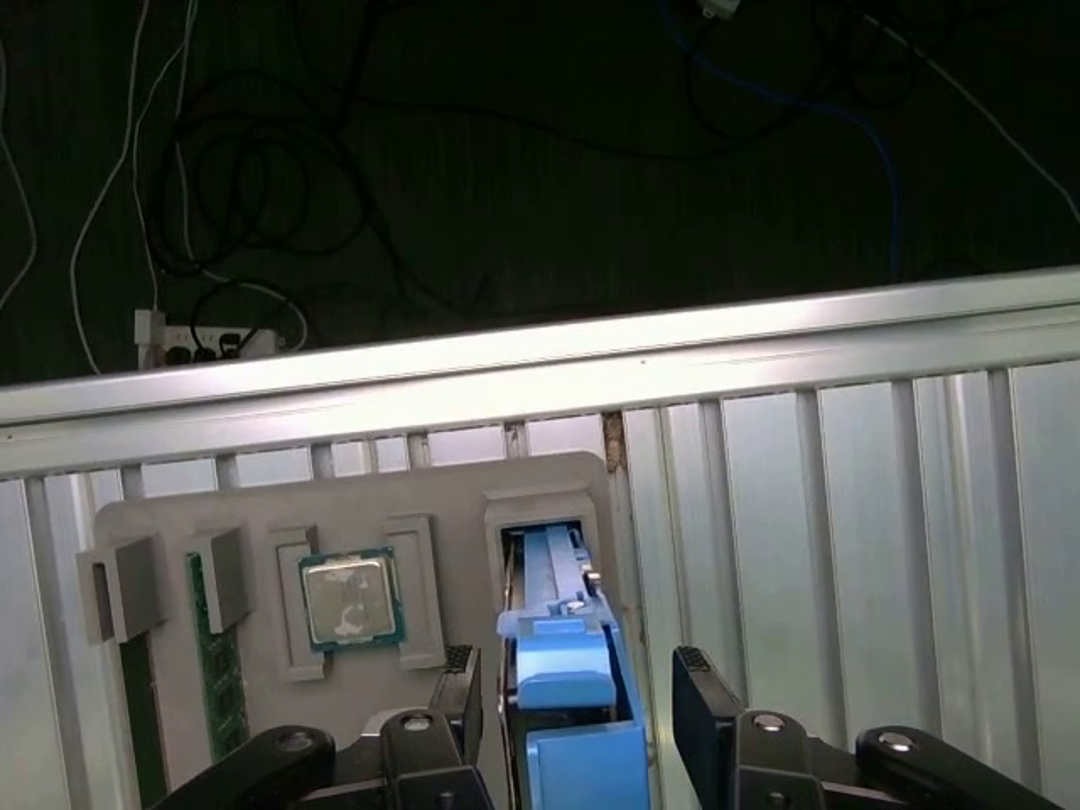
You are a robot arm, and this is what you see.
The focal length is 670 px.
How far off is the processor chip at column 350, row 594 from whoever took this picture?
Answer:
The processor chip at column 350, row 594 sits about 25.3 centimetres away.
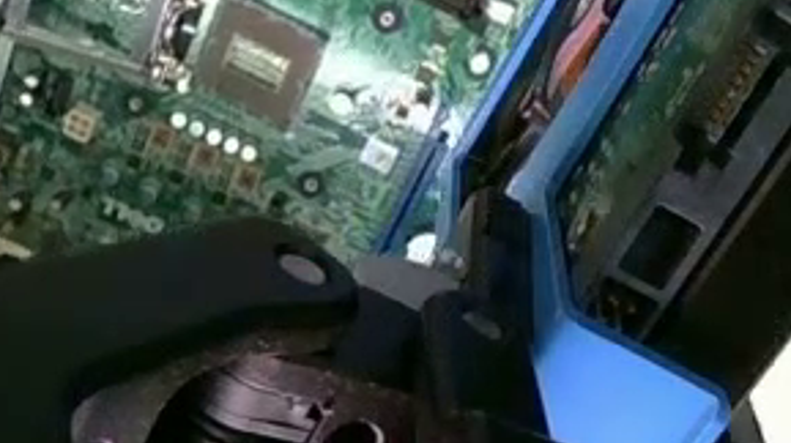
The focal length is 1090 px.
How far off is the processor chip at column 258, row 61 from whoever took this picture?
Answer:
The processor chip at column 258, row 61 sits about 41.9 centimetres away.
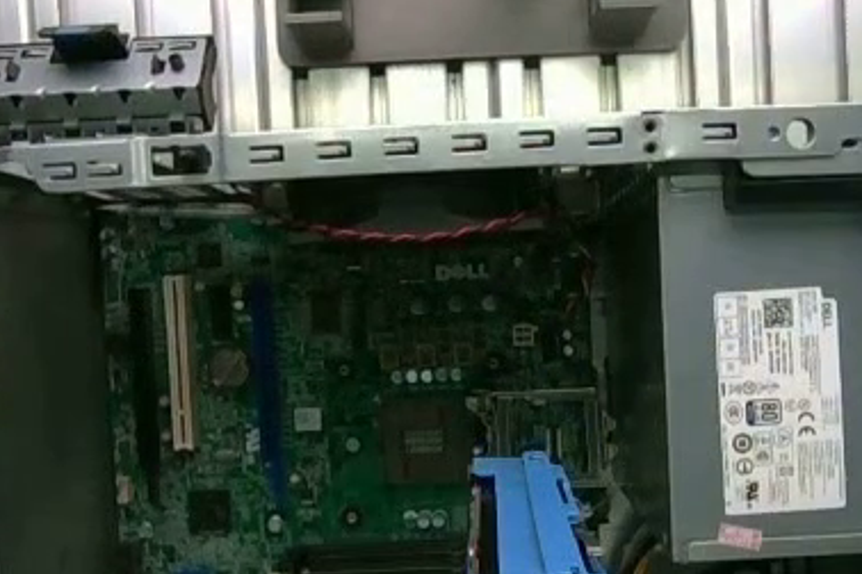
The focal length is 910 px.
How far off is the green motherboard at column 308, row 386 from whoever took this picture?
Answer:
The green motherboard at column 308, row 386 sits about 45.2 centimetres away.
